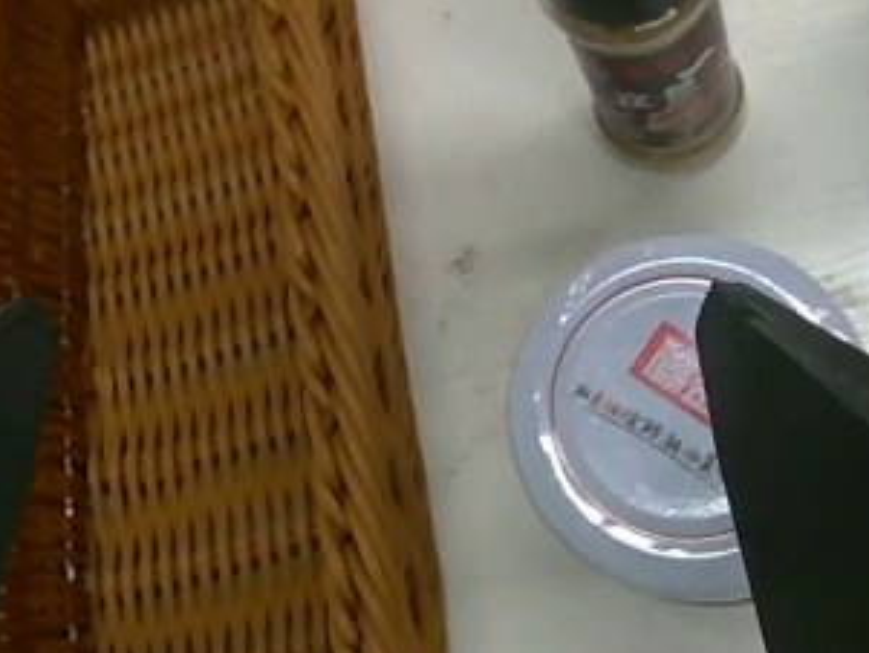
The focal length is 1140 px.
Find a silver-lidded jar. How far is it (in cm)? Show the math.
Pixel: (674, 405)
Opposite edges: (595, 567), (730, 242)
Span in the image = √((730 − 595)² + (567 − 242)²) = 352 px
Real span ≈ 6.1 cm
Distance from the camera = focal length × real span ÷ span in the image = 1140 × 6.1 ÷ 352 = 19.8 cm
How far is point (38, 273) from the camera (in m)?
0.323
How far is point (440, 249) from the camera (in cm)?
32.0
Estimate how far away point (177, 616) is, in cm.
29.5
